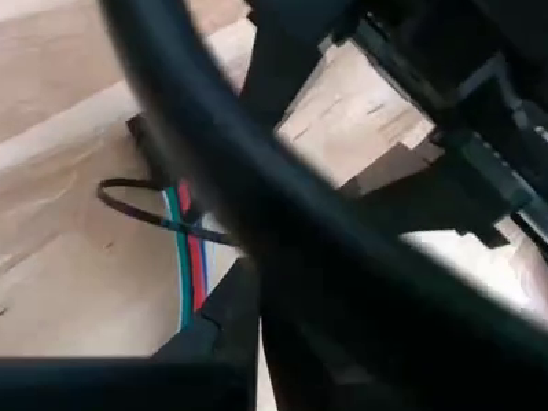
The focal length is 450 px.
Now find how far the point at (370, 200) is from the point at (448, 167). Use cm. Reply in plain English.
Measured point to point, the point at (448, 167) and the point at (370, 200) are 2.5 centimeters apart.
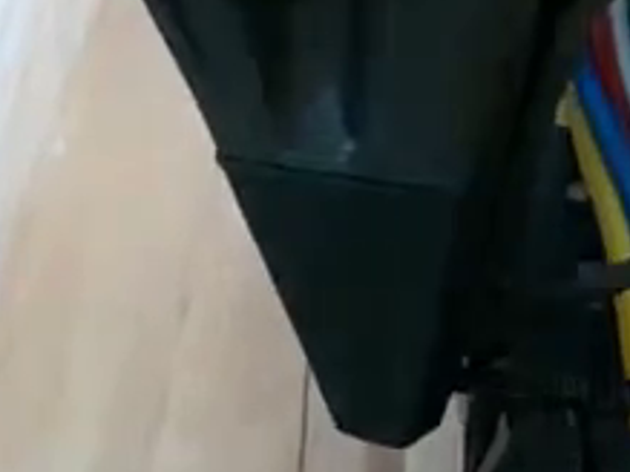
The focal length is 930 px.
Now find how far the point at (240, 413) is from the point at (176, 418). Use cm. Reply in plain English.
Measured point to point, the point at (176, 418) and the point at (240, 413) are 1.6 centimeters apart.
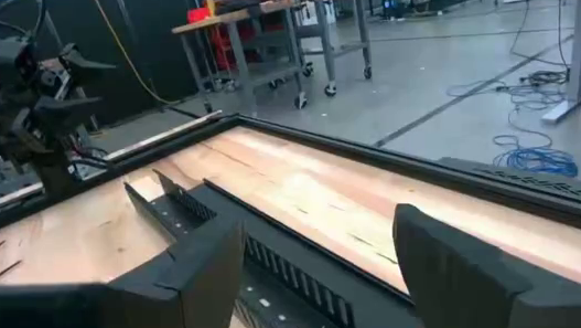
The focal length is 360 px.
Now find how far the point at (377, 22) is from the point at (282, 23). Use cm. Reply in plain English.
Measured point to point, the point at (282, 23) and the point at (377, 22) are 245.3 centimeters apart.
